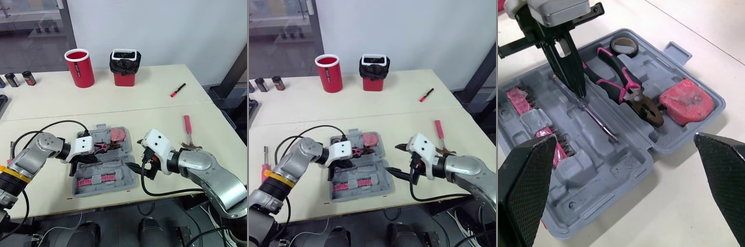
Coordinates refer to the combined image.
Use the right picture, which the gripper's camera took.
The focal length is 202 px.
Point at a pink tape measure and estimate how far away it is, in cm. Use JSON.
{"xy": [686, 100], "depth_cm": 24.7}
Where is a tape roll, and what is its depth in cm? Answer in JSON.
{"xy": [625, 47], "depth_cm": 31.6}
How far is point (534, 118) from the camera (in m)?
0.236
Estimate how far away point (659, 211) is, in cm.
20.0
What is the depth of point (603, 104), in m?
0.247
